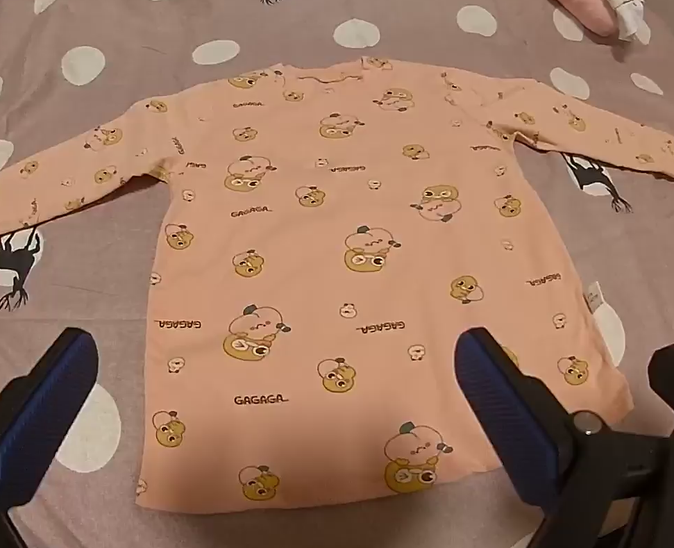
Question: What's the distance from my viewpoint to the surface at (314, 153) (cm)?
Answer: 40.0

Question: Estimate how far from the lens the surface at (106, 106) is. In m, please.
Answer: 0.438

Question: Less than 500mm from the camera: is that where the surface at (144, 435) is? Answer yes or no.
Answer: Yes

